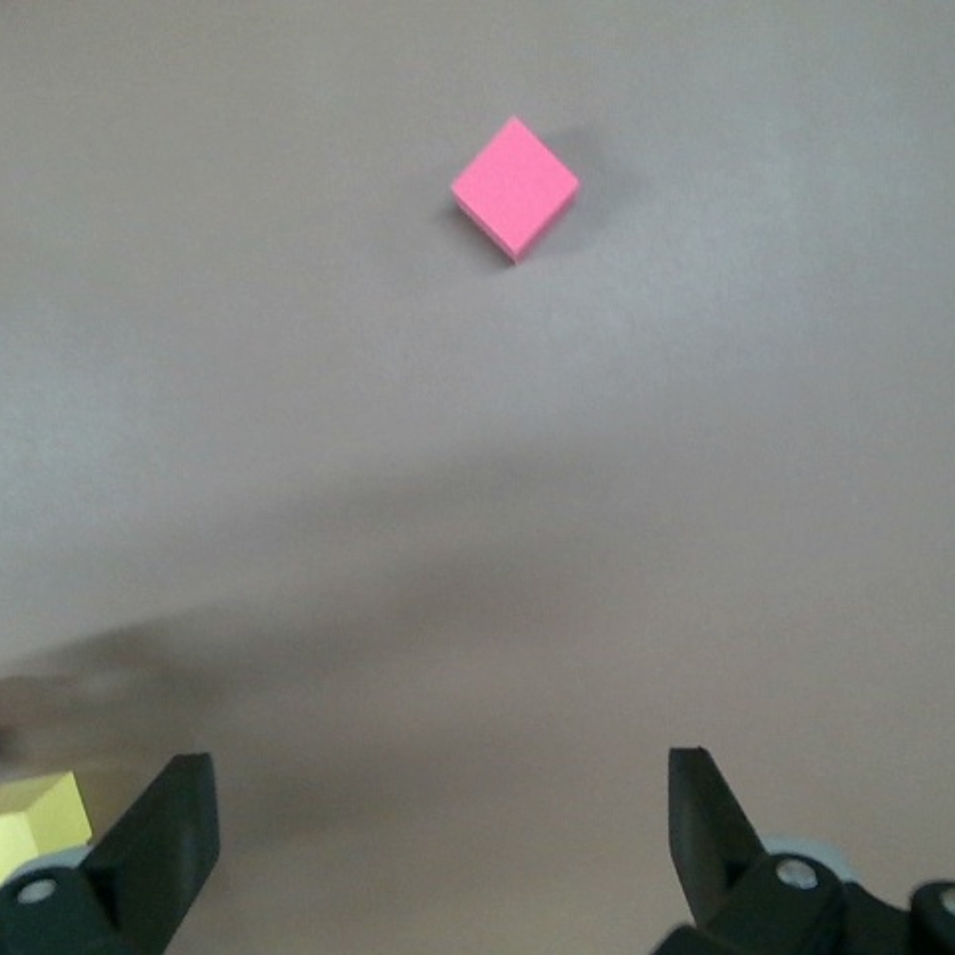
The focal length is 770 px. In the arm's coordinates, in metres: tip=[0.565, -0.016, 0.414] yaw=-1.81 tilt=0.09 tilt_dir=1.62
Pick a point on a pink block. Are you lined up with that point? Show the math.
Pink block: pixel (516, 188)
Where the gripper would land: (527, 481)
Gap right in the image ≈ -0.003 m
Gap up in the image ≈ 0.196 m
Image right, in the arm's axes = (cos(yaw), sin(yaw)) = (cos(-1.81), sin(-1.81)) = (-0.237, -0.972)
Image up, in the arm's axes = (-sin(yaw), cos(yaw)) = (0.972, -0.237)
Move = gap right × image right + gap up × image up = -0.003 × (-0.237, -0.972) + 0.196 × (0.972, -0.237) = (0.191, -0.044) m
Goal = tip + move = (0.565, -0.016) + (0.191, -0.044) = (0.756, -0.060) m
Distance to move = √(0.191² + (-0.044)²) = 0.196 m
Lined up (within 0.02 m)? 0.196 ≥ 0.02, so no
